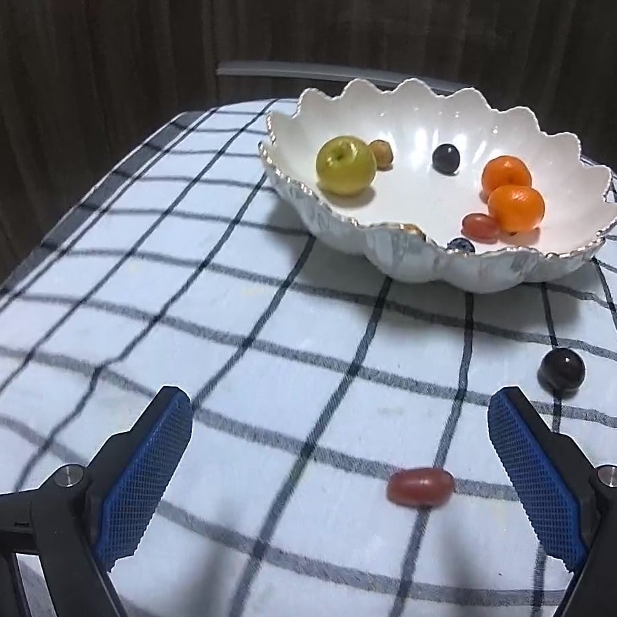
> Does the green apple have a width larger than 9 cm?
no
> Is the blueberry at (561,372) farther from the camera than the green apple, or is it the other way around?
the green apple
> Compute the depth of the white scalloped bowl in camera coordinates. No need to be exact.
approx. 40 cm
